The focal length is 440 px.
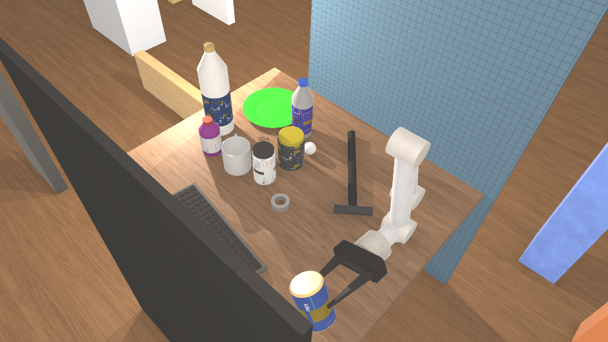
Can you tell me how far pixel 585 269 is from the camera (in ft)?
7.020

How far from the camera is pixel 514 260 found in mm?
2162

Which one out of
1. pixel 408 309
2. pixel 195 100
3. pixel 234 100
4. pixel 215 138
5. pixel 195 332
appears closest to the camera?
pixel 195 332

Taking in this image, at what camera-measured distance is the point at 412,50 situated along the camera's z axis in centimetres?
146.7

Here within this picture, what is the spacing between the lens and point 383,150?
1.413m

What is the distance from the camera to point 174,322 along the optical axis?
1.381m

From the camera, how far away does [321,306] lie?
2.914 feet

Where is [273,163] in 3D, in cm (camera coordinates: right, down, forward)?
(-8.8, -2.2, 124.4)

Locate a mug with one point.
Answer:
(235,148)

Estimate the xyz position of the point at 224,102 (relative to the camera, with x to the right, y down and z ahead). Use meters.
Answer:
(-0.243, -0.211, 1.344)

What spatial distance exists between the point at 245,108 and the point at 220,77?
0.242 metres

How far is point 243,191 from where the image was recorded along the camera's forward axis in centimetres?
128.5

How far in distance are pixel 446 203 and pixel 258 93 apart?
2.430 feet

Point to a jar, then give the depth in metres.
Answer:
(264, 163), 1.223 metres

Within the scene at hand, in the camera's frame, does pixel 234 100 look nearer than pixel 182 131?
No

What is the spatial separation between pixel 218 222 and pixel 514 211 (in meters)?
1.803

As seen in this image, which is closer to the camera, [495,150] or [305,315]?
[305,315]

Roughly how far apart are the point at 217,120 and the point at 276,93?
0.920ft

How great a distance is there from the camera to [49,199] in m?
2.311
